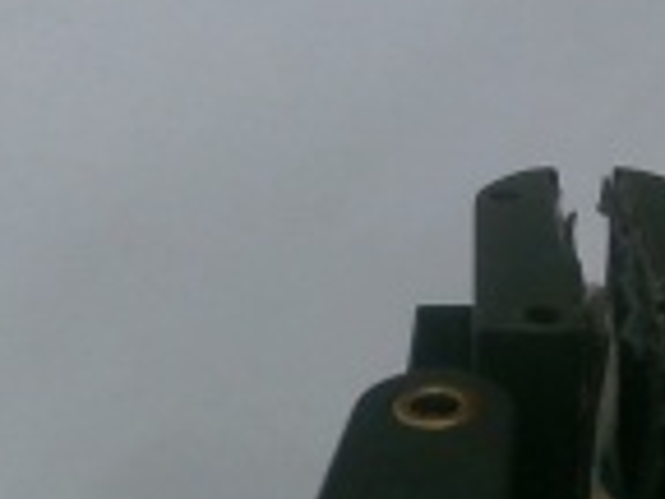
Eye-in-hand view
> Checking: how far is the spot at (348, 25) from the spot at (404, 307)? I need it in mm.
76 mm
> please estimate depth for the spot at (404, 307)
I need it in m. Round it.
0.18 m
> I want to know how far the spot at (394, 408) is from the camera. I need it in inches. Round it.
3 in
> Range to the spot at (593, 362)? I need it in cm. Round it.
8 cm
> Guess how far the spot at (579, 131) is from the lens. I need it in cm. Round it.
20 cm
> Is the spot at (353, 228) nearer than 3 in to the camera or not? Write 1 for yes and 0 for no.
0
